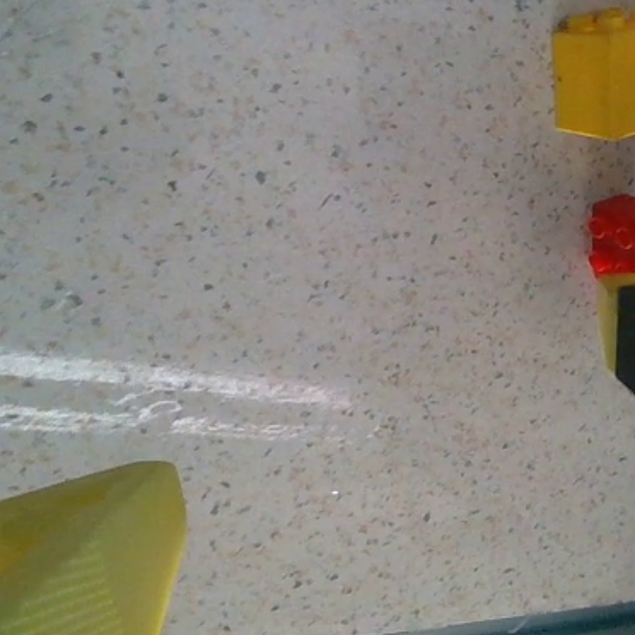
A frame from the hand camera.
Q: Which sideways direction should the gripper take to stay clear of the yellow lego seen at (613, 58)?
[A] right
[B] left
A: B
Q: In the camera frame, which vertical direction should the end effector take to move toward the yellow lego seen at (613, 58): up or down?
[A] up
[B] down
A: A
